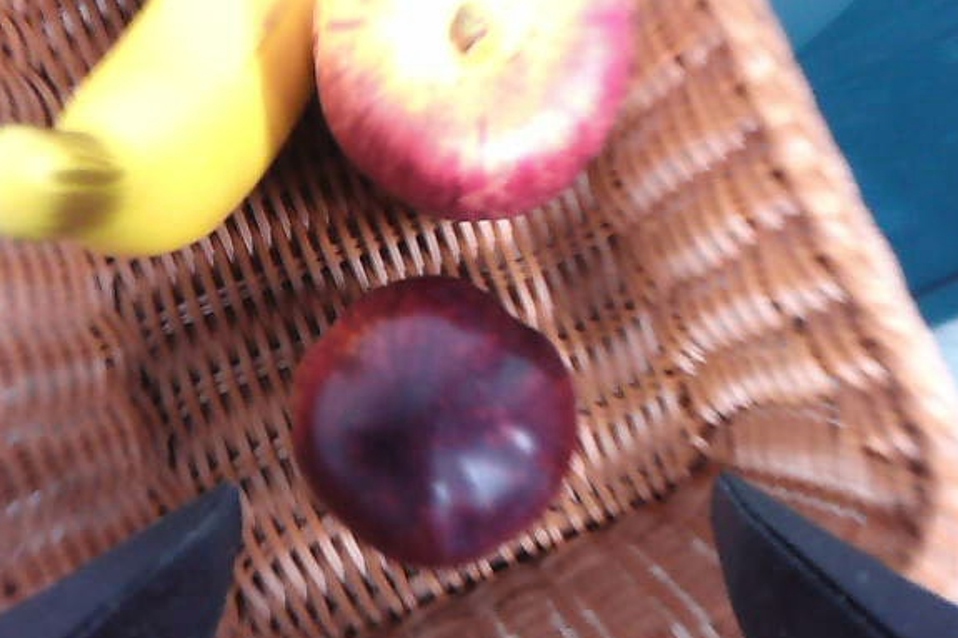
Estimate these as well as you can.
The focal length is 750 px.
Suppose a camera move to centre the yellow banana near (167, 102) is too small. Which side of centre will the yellow banana near (167, 102) still be on, right or left?
1. left
2. right
1
If a box is put right beside the plum near (432, 418) on its left-hand side in the picture, is it horizontally closer to the yellow banana near (167, 102) than the plum near (432, 418) is?
1. yes
2. no
1
